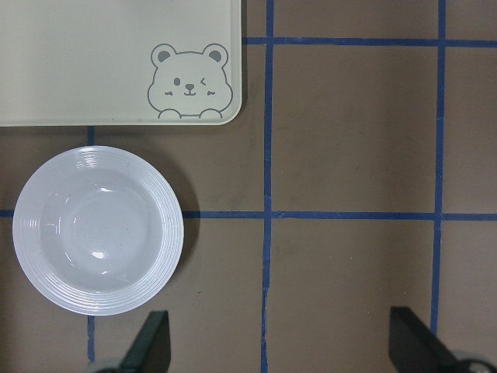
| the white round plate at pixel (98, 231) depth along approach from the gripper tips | 34 cm |
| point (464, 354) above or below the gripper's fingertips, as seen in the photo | below |
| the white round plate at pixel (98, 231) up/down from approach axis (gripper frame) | down 4 cm |
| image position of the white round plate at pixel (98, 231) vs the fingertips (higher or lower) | higher |
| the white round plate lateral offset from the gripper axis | left 22 cm |
